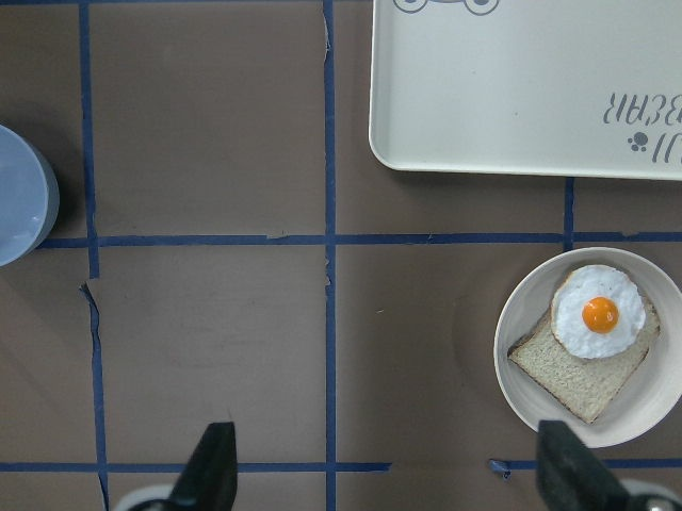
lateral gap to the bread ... right by 22.3 cm
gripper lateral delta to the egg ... right by 22.9 cm
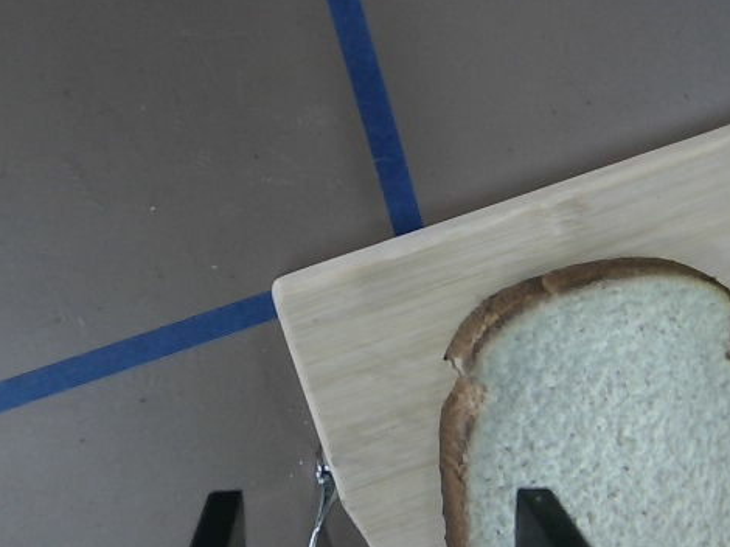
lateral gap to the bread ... right by 7.6 cm
